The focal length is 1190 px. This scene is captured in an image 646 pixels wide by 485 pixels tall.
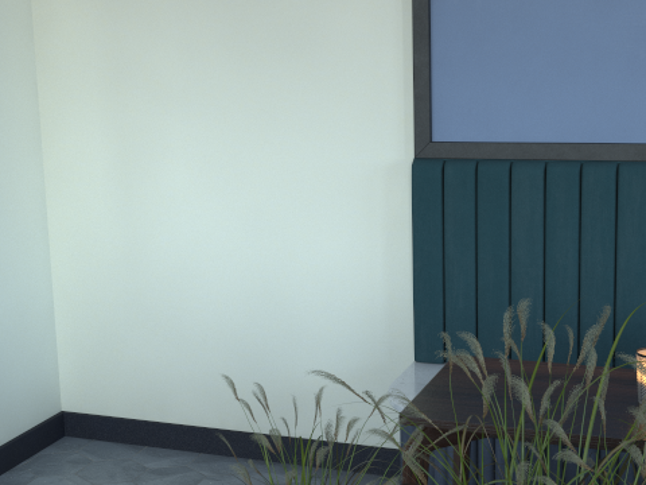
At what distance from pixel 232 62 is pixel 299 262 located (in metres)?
0.75

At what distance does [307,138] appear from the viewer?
13.7 ft

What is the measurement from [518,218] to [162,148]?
1356mm

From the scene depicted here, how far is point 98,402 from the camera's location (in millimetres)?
4719

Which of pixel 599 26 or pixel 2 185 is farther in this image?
pixel 2 185

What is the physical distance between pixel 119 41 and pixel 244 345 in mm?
1217

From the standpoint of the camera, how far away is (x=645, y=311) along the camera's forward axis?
150 inches

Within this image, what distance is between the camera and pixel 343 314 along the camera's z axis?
4.26 meters

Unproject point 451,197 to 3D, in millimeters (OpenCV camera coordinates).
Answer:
(423, -149, 3959)

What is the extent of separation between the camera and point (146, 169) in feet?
14.6

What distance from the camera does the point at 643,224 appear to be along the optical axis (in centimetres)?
375

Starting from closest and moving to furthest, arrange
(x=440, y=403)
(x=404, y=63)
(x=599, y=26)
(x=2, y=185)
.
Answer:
(x=440, y=403), (x=599, y=26), (x=404, y=63), (x=2, y=185)

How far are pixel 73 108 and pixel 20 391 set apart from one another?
1.10m

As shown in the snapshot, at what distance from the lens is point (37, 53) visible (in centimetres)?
451

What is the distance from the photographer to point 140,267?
4.53m

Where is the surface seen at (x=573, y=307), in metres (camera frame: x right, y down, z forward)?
(0.81, 0.21, 3.88)

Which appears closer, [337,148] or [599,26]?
[599,26]

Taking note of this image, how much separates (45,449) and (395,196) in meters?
1.74

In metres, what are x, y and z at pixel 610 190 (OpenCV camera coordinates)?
(0.90, -0.16, 3.77)

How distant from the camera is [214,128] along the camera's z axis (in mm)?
4307

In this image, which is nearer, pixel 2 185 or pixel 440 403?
pixel 440 403

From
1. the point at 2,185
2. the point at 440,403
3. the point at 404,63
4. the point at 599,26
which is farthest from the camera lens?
the point at 2,185

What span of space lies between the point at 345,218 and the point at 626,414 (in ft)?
5.60
